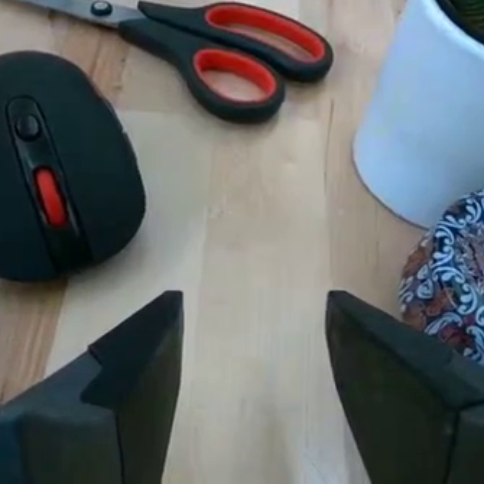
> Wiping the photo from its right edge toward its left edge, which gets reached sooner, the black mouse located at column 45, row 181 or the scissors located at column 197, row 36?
the scissors
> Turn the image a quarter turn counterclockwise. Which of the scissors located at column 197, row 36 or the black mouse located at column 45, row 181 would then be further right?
the black mouse
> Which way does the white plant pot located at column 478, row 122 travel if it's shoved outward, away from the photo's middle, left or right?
right
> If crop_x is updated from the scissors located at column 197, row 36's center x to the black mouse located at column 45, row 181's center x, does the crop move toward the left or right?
left
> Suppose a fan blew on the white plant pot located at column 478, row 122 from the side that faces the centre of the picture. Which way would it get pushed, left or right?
right
